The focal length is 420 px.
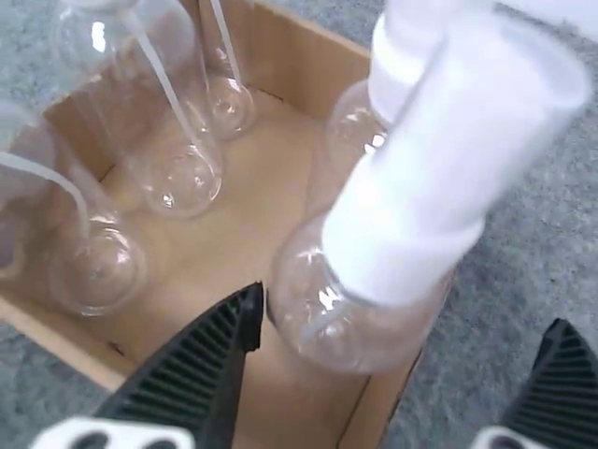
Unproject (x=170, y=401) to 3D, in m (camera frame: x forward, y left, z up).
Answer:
(0.081, 0.026, -0.034)

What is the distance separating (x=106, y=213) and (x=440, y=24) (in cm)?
17.1

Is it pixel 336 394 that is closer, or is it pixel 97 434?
pixel 97 434

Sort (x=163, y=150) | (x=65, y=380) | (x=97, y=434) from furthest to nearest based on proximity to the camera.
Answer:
1. (x=163, y=150)
2. (x=65, y=380)
3. (x=97, y=434)

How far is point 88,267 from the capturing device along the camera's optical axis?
0.184 metres

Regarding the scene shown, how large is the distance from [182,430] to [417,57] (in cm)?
8.1

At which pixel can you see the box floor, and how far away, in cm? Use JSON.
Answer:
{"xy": [223, 249], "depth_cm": 19.7}

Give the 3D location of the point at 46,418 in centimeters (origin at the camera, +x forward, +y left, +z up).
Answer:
(16.1, 10.0, -7.4)

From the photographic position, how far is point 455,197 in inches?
2.71

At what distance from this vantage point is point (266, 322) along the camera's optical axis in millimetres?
183

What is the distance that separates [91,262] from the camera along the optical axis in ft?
0.608

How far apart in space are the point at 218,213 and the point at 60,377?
0.093 m

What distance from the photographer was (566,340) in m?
0.103

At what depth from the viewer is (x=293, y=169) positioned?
8.61 inches

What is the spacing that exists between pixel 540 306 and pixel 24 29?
31.8cm

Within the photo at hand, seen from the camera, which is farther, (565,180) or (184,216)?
(565,180)

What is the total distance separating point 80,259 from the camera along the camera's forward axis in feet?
0.607

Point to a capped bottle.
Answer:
(356, 319)

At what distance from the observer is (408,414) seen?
0.581 feet
